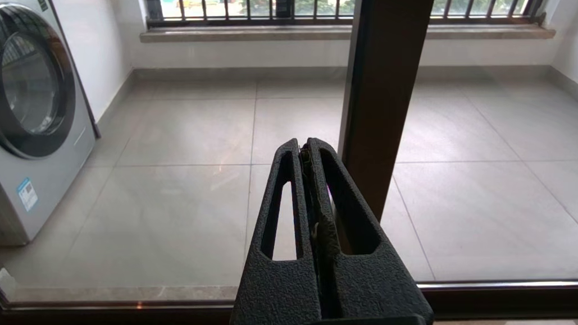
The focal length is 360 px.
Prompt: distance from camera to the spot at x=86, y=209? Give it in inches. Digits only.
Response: 48.6

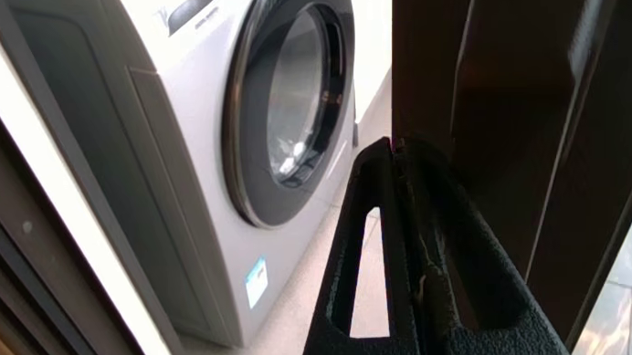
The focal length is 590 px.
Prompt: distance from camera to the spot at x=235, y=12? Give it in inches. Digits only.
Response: 33.3

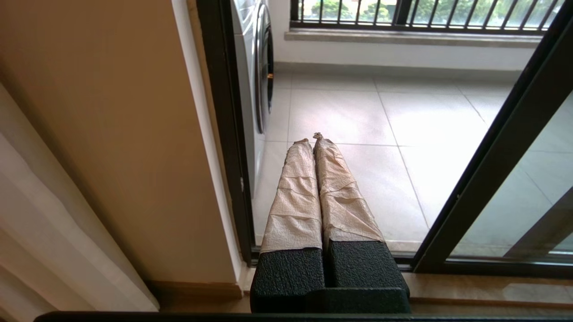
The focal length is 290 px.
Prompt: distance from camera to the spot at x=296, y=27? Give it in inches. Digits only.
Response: 79.9

